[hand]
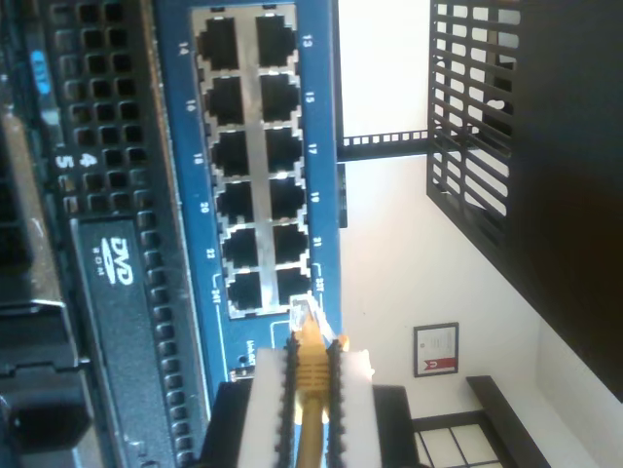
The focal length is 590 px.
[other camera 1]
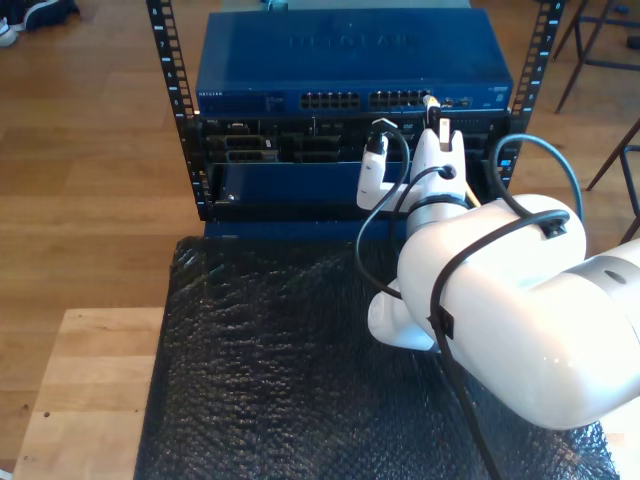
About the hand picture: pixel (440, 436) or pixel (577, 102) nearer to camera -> pixel (577, 102)
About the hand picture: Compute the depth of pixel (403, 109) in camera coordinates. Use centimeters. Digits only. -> 297
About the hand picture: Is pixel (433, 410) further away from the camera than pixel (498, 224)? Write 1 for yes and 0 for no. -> 1
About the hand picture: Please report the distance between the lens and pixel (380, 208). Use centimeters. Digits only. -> 324
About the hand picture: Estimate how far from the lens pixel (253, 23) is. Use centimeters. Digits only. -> 15
